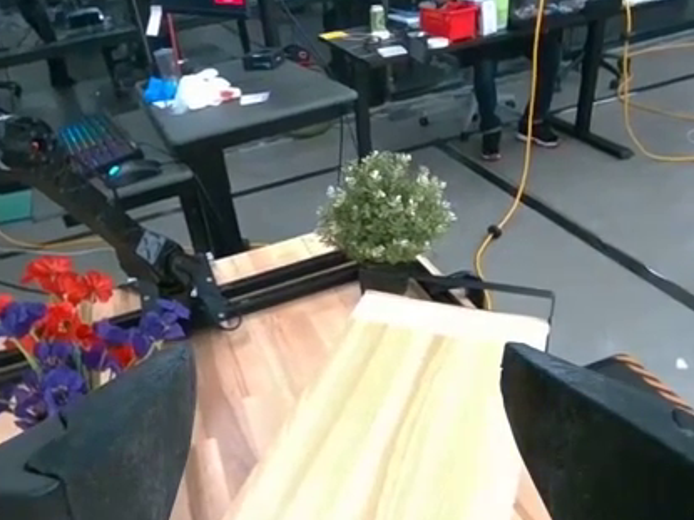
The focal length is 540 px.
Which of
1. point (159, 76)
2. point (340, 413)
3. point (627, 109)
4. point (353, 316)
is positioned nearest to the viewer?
point (340, 413)

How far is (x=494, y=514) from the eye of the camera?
15.01 inches

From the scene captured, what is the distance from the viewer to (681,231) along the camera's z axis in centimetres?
241.2

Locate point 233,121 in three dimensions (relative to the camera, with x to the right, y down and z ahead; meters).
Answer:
(-0.257, -0.311, 1.201)

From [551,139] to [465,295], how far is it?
2.788 m

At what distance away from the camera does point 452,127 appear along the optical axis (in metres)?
3.537

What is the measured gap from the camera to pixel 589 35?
3083mm

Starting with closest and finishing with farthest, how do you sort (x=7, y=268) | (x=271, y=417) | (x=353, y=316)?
(x=353, y=316), (x=271, y=417), (x=7, y=268)

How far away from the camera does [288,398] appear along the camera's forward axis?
0.690 m

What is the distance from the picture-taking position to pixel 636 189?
9.006 ft

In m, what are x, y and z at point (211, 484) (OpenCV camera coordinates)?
(-0.152, 0.251, 0.589)

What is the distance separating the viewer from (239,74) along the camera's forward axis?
150.8 cm

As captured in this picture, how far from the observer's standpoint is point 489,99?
10.100ft

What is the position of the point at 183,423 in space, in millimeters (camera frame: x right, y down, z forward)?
(-29, 29, 93)

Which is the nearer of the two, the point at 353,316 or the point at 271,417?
the point at 353,316

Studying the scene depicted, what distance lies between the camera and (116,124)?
4.552 ft

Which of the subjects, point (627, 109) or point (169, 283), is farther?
point (627, 109)

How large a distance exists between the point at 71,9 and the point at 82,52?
42.4 cm

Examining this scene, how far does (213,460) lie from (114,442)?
1.974 ft

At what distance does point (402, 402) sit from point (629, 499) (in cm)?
41.2

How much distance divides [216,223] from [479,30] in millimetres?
1730

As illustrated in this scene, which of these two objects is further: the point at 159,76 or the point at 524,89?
the point at 524,89

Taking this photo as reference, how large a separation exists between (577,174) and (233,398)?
8.776 feet
